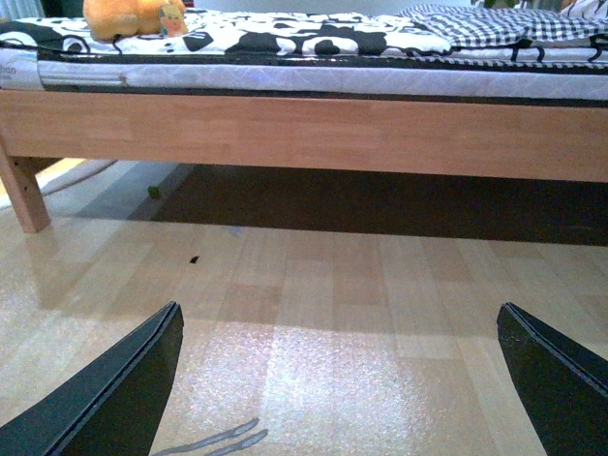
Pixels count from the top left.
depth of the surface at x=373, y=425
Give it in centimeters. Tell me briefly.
Along the camera's viewing axis, the surface at x=373, y=425 is 63.3 centimeters out.

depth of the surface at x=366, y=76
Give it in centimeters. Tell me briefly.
Along the camera's viewing axis, the surface at x=366, y=76 is 86.3 centimeters out.

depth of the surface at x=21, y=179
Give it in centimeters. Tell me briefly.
Along the camera's viewing axis, the surface at x=21, y=179 is 107.8 centimeters out.

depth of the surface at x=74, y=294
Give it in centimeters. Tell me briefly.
Along the camera's viewing axis, the surface at x=74, y=294 is 91.9 centimeters out.

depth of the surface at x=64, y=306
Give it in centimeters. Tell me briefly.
Along the camera's viewing axis, the surface at x=64, y=306 is 88.3 centimeters out.

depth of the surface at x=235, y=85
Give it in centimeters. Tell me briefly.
Along the camera's viewing axis, the surface at x=235, y=85 is 89.1 centimeters out.

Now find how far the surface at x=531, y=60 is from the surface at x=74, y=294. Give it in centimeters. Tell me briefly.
As the crow flies, the surface at x=74, y=294 to the surface at x=531, y=60 is 118.6 centimeters.

